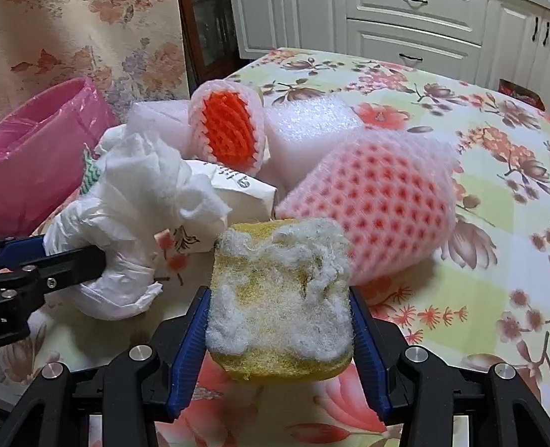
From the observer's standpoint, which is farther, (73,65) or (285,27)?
(285,27)

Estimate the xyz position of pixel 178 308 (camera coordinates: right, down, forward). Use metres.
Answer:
(-0.064, 0.057, 0.194)

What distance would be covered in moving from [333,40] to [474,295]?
1740 mm

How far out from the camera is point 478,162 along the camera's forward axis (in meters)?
0.256

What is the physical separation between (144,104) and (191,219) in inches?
5.17

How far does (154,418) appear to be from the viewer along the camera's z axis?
0.210 feet

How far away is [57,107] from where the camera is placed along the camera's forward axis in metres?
0.398

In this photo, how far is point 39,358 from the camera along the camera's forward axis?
170mm

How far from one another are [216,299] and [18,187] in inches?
12.11

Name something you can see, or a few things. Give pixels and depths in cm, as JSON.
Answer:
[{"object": "yellow sponge", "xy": [281, 314], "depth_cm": 10.6}, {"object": "folded white paper packet", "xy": [243, 191], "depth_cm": 20.2}]

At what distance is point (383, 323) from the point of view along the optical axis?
0.094 meters

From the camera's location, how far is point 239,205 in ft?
0.671

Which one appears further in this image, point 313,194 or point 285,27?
point 285,27

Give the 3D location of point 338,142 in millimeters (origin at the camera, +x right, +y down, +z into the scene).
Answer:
(47, -61, 221)

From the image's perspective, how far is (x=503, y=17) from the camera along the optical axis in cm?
90.7

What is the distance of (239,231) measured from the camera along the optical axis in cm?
12.6

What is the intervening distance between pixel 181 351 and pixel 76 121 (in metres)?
0.336

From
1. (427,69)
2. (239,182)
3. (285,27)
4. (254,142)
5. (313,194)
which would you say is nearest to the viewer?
(313,194)
